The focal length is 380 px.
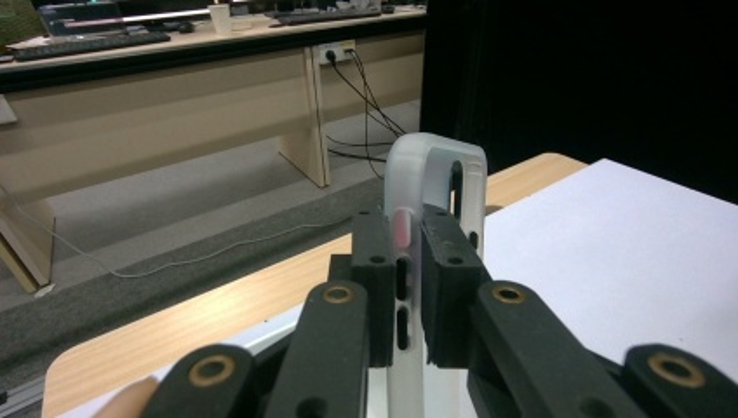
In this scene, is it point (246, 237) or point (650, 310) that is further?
point (246, 237)

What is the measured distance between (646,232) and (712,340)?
0.156 meters

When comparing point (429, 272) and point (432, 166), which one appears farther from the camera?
point (432, 166)

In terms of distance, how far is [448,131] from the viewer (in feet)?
5.176

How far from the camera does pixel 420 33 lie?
1.757 m

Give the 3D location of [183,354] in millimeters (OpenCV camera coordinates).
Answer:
(-184, 144, 374)

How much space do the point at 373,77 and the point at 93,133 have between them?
1.126 metres

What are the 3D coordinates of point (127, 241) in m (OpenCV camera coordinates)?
(-1.039, 0.136, 1.620)

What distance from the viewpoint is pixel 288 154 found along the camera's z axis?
2123 millimetres

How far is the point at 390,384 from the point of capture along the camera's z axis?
0.352ft

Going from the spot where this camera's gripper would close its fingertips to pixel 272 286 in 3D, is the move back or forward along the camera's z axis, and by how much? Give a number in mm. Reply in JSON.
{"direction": "forward", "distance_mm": 332}

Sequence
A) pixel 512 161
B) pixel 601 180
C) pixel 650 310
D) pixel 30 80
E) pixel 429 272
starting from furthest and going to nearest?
pixel 512 161, pixel 30 80, pixel 601 180, pixel 650 310, pixel 429 272

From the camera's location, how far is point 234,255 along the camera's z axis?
4.940 ft

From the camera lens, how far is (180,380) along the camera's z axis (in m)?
0.054

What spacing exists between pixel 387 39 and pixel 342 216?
0.819m

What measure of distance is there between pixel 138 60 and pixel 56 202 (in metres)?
1.564

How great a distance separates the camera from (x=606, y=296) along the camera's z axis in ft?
1.262

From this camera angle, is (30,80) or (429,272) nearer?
(429,272)

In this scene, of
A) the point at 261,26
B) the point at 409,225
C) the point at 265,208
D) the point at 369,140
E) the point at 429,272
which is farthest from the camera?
the point at 369,140

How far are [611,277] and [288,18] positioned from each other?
1.522 m

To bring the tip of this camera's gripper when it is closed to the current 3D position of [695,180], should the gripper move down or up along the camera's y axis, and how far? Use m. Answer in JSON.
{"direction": "up", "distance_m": 0.080}

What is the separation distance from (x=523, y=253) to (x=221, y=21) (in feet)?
4.639

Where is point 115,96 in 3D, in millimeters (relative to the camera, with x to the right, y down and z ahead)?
(-860, -384, 1273)

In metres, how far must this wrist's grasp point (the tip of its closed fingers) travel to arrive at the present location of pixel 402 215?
0.007

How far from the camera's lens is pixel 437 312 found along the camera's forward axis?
7.9 centimetres

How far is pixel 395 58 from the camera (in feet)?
5.760

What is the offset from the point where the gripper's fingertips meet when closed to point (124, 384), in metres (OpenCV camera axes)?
(-0.236, 0.154, 0.234)
